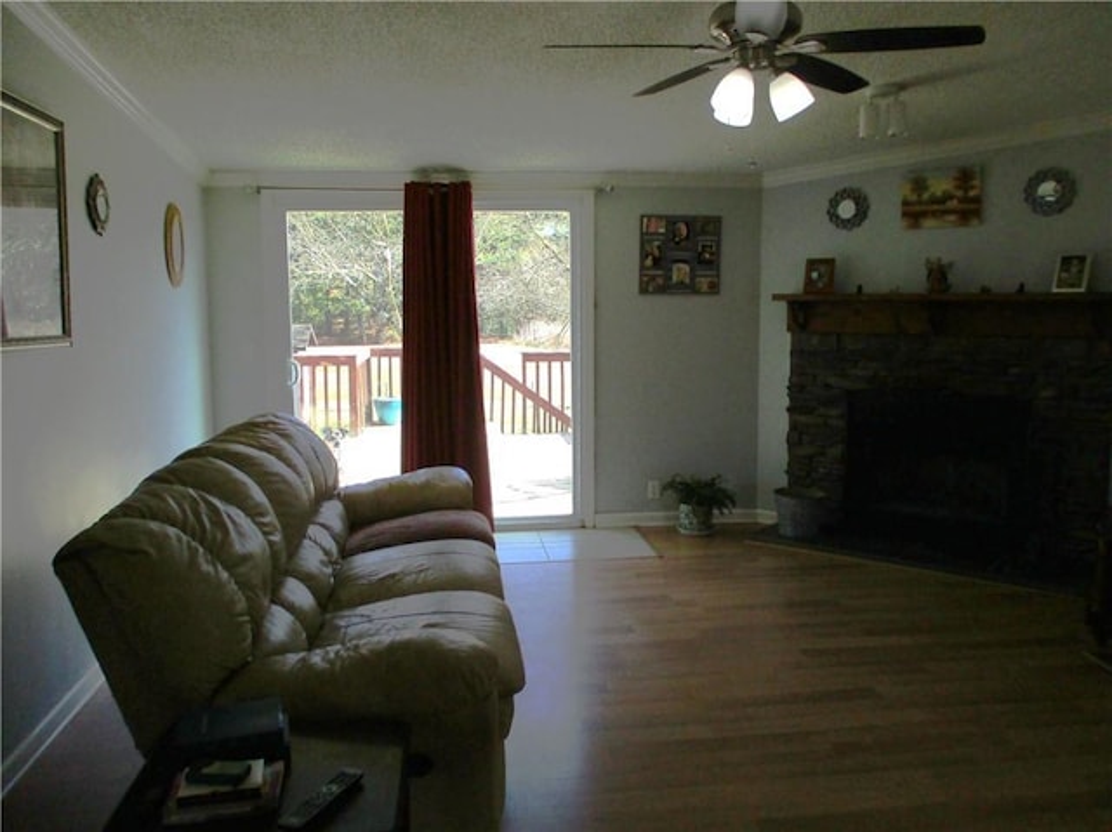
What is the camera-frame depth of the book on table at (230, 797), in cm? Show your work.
Opposite edges: (167, 798), (285, 781)
True size parallel to the image plane ≈ 19.8 cm
Size in the image = √((285 - 167)² + (798 - 781)²) = 119 px
Focal length ≈ 830 px
Distance from the camera = focal length × true size / size in the image = 830 × 19.8 / 119 = 138.1 cm
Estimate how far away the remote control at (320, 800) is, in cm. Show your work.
Opposite edges: (283, 831), (361, 771)
True size parallel to the image plane ≈ 16.9 cm
Size in the image = √((361 - 283)² + (831 - 771)²) = 98 px
Distance from the camera = focal length × true size / size in the image = 830 × 16.9 / 98 = 143.1 cm
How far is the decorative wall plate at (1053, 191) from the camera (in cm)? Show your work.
Opposite edges: (1022, 191), (1077, 191)
True size parallel to the image plane ≈ 27.5 cm
Size in the image = 1077 - 1022 = 55 px
Distance from the camera = focal length × true size / size in the image = 830 × 27.5 / 55 = 415.0 cm
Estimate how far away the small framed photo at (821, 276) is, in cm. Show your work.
Opposite edges: (819, 257), (819, 294)
True size parallel to the image plane ≈ 21.9 cm
Size in the image = 294 - 257 = 37 px
Distance from the camera = focal length × true size / size in the image = 830 × 21.9 / 37 = 491.3 cm
